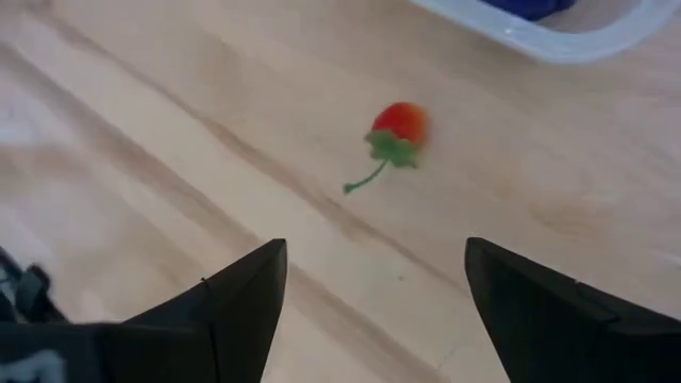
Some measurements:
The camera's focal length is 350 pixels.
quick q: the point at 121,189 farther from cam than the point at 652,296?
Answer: yes
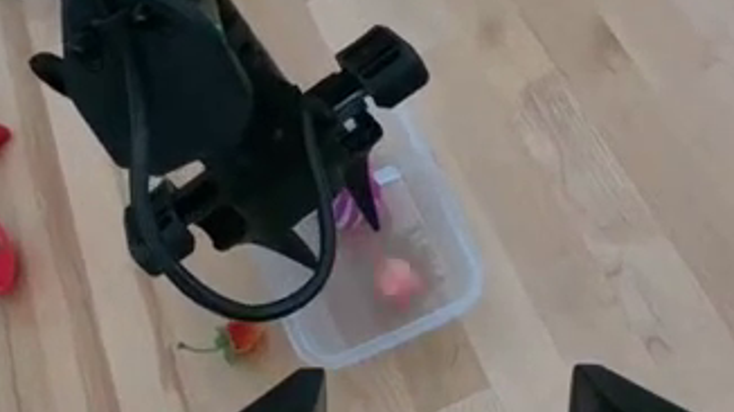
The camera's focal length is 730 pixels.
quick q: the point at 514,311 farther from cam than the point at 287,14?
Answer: no
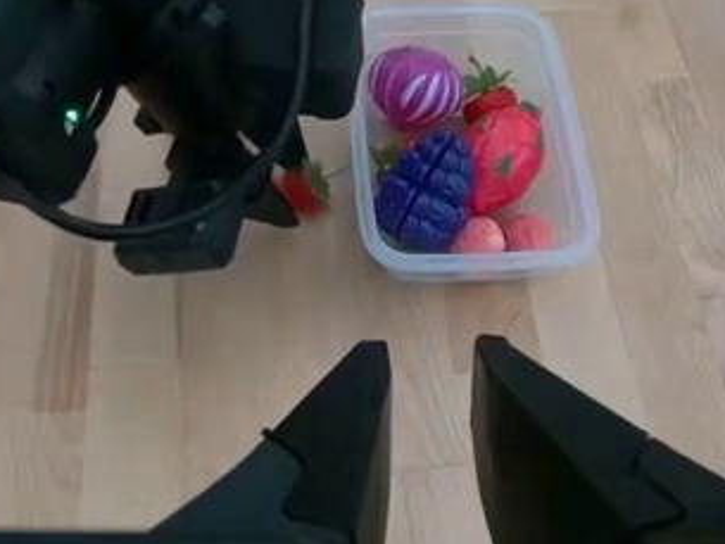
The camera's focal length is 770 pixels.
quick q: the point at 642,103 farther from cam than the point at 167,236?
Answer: yes
